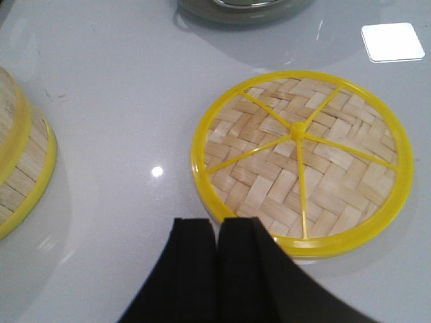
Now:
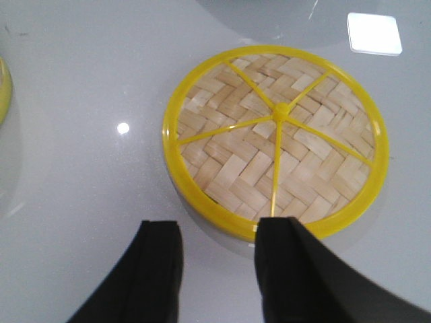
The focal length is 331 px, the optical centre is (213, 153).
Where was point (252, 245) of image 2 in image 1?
hidden
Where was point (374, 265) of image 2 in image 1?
[415, 268]
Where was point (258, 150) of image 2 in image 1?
[282, 168]
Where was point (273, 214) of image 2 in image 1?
[305, 228]
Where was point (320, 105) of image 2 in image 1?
[336, 118]
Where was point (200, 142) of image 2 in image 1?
[227, 169]
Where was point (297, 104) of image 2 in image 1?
[313, 121]
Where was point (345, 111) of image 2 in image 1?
[362, 121]
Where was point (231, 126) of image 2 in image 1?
[253, 150]
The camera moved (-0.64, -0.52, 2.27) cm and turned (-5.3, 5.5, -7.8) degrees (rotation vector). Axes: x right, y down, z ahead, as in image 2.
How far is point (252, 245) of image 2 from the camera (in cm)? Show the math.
Match in image 1: hidden, so can't triangulate
Depth by eye ≈ 29.3 cm
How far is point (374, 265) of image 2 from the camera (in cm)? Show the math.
Match in image 1: (415, 268)
Lens distortion: small
With the camera's turn undone = (415, 268) rotated by (5.3, -5.5, 7.8) degrees = (355, 252)
Parallax in x = 355 - 374 = -19 px
Pixels from centre = 355 - 213 = 142 px
Depth = (focal length * move right - pixels from centre * move ahead) / parallax = (331 * (-0.64) - 142 * 2.27) / (-19) = (-211.84 - 322.34) / (-19) = -534.18 / (-19) = 28.1 cm
